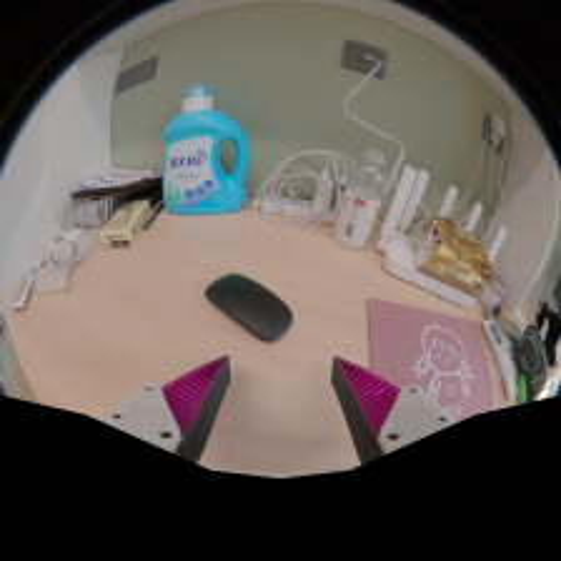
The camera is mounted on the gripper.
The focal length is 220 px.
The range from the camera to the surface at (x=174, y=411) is 8 centimeters.
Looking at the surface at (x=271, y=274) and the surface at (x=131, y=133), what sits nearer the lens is the surface at (x=271, y=274).
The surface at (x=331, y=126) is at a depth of 36 centimeters.
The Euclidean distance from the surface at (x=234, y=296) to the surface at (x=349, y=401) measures 18 centimeters.
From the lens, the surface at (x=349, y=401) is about 11 centimeters away.
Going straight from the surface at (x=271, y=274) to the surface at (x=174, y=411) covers 25 centimeters.
